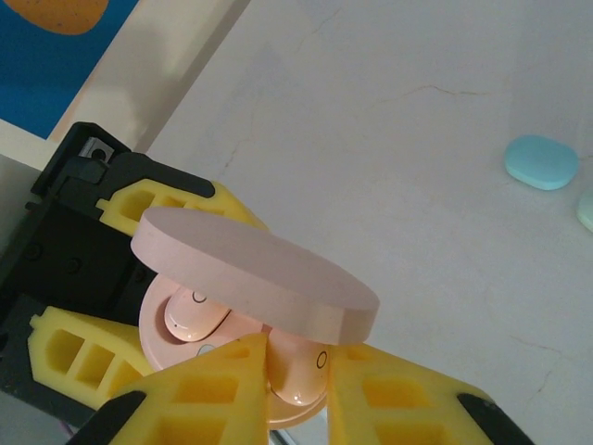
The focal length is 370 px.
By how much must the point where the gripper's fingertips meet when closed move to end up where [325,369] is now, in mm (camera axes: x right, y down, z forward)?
(6, 1, -9)

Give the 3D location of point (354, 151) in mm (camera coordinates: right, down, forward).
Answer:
(75, -89, 455)

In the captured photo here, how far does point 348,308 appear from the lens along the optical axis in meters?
0.07

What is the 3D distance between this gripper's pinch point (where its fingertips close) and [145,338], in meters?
0.04

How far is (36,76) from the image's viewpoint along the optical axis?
1.809 feet

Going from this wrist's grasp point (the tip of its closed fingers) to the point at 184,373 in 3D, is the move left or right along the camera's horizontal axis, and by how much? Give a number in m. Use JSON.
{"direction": "left", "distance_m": 0.023}

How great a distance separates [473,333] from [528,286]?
0.07 m

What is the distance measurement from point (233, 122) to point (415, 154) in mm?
299

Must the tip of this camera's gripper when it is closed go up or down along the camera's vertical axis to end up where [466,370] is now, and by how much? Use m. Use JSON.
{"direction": "down", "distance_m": 0.100}

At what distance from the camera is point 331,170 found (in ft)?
1.52

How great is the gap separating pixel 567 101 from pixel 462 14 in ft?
0.56

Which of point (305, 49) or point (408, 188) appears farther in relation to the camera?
point (305, 49)

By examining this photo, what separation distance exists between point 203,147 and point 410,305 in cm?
40.9

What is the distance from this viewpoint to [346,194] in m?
0.44

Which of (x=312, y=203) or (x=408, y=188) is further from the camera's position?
(x=312, y=203)

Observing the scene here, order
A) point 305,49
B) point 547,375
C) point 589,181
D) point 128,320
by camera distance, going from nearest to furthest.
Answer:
point 128,320 < point 547,375 < point 589,181 < point 305,49

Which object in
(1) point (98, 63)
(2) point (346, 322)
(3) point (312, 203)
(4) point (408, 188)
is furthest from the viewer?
(1) point (98, 63)

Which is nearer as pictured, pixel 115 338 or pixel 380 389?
pixel 380 389

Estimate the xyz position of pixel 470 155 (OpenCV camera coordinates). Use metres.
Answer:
(0.186, -0.071, 0.384)

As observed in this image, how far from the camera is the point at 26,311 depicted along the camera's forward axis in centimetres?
11.2

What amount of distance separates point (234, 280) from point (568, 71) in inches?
17.37

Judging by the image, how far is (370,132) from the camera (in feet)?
1.49

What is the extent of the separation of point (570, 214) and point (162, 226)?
1.218 feet

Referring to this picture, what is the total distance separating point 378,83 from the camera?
0.47 m

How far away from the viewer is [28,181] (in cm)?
13.4

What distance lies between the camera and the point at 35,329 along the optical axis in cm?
10.8

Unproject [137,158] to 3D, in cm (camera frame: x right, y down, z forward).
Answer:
(-5.4, -2.2, 12.4)
